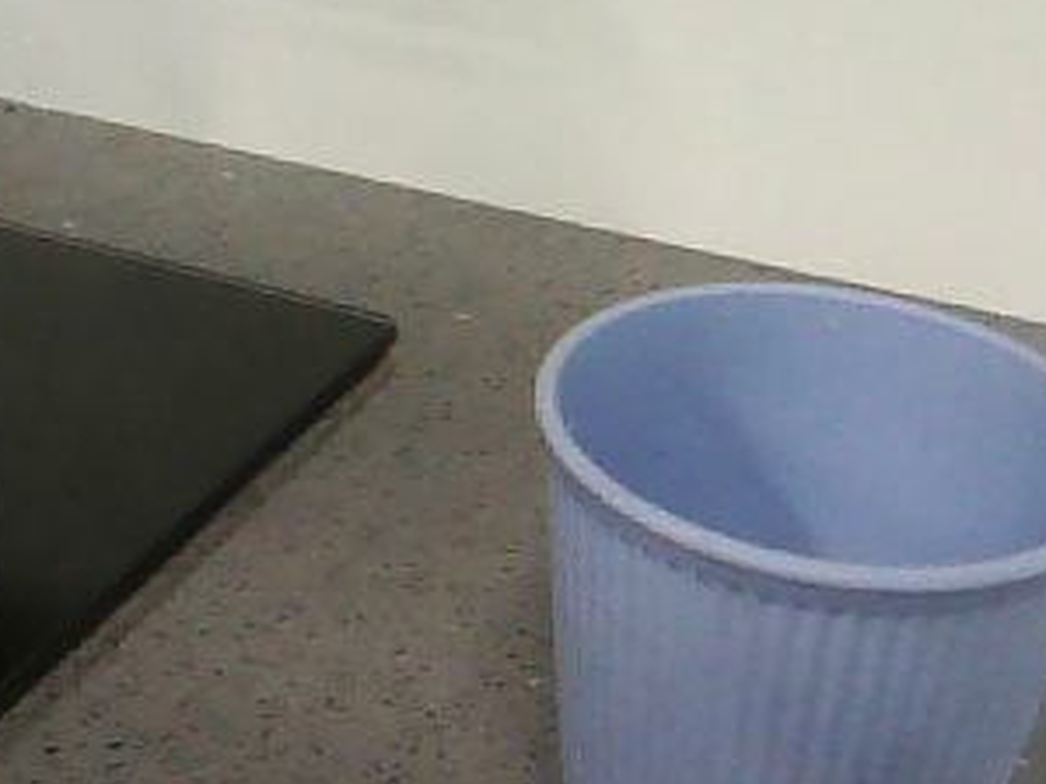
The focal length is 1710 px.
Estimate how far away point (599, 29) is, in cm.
53.8
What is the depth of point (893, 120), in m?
0.518
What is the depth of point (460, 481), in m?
0.425
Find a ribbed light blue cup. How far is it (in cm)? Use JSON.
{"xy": [837, 502], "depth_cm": 28.6}
